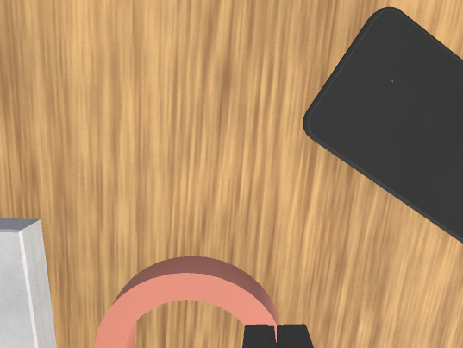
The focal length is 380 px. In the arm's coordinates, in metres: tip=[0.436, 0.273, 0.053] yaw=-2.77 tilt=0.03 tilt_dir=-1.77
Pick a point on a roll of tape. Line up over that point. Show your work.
Roll of tape: pixel (152, 291)
Where the gripper would land: (265, 267)
Error right in the picture ≈ -0.063 m
Error up in the picture ≈ -0.002 m
Picture right, in the arm's axes = (cos(yaw), sin(yaw)) = (cos(-2.77), sin(-2.77)) = (-0.932, -0.363)
Picture up, in the arm's axes = (-sin(yaw), cos(yaw)) = (0.363, -0.932)
Move = error right × picture right + error up × picture up = -0.063 × (-0.932, -0.363) + (-0.002) × (0.363, -0.932) = (0.058, 0.025) m
Target = tip + move = (0.436, 0.273) + (0.058, 0.025) = (0.494, 0.298) m
Length of the move = √(0.058² + 0.025²) = 0.063 m
Lined up to begin with (within 0.02 m)? 0.063 ≥ 0.02, so no
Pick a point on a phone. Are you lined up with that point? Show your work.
Phone: pixel (440, 138)
Where the gripper would land: (265, 267)
Error right in the picture ≈ 0.091 m
Error up in the picture ≈ 0.076 m
Picture right, in the arm's axes = (cos(yaw), sin(yaw)) = (cos(-2.77), sin(-2.77)) = (-0.932, -0.363)
Picture up, in the arm's axes = (-sin(yaw), cos(yaw)) = (0.363, -0.932)
Move = error right × picture right + error up × picture up = 0.091 × (-0.932, -0.363) + 0.076 × (0.363, -0.932) = (-0.057, -0.104) m
Target = tip + move = (0.436, 0.273) + (-0.057, -0.104) = (0.379, 0.169) m
Length of the move = √((-0.057)² + (-0.104)²) = 0.119 m
Lined up (within 0.02 m)? 0.119 ≥ 0.02, so no
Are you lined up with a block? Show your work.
Block: pixel (5, 294)
Where the gripper would land: (265, 267)
Error right in the picture ≈ -0.142 m
Error up in the picture ≈ -0.004 m
Picture right, in the arm's axes = (cos(yaw), sin(yaw)) = (cos(-2.77), sin(-2.77)) = (-0.932, -0.363)
Picture up, in the arm's axes = (-sin(yaw), cos(yaw)) = (0.363, -0.932)
Move = error right × picture right + error up × picture up = -0.142 × (-0.932, -0.363) + (-0.004) × (0.363, -0.932) = (0.131, 0.055) m
Target = tip + move = (0.436, 0.273) + (0.131, 0.055) = (0.567, 0.328) m
Length of the move = √(0.131² + 0.055²) = 0.142 m
Lined up (within 0.02 m)? 0.142 ≥ 0.02, so no
